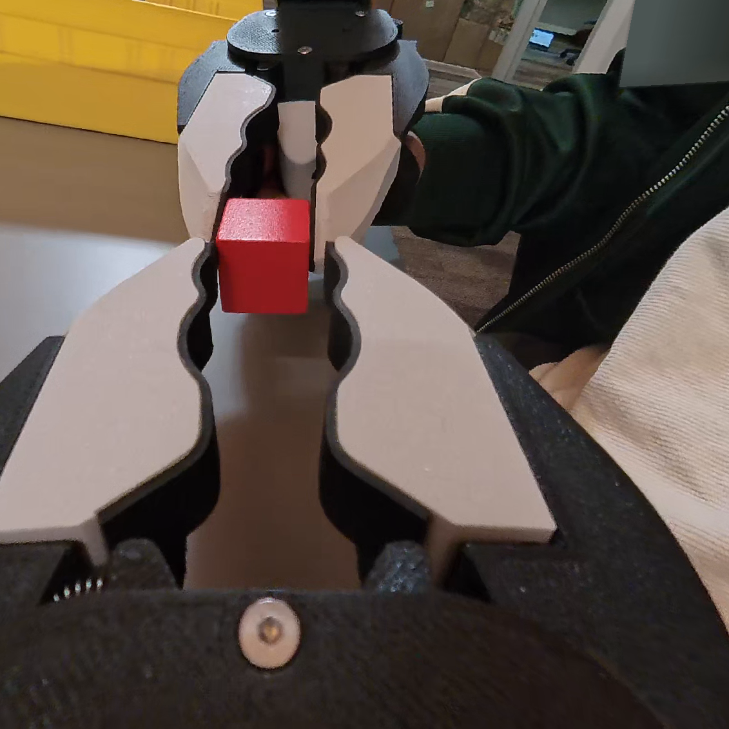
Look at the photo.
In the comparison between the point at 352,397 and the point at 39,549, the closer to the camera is the point at 39,549.
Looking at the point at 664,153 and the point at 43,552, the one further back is the point at 664,153.
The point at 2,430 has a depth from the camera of 0.07m.
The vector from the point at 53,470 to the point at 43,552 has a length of 0.01m.
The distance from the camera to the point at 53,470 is 0.07m.
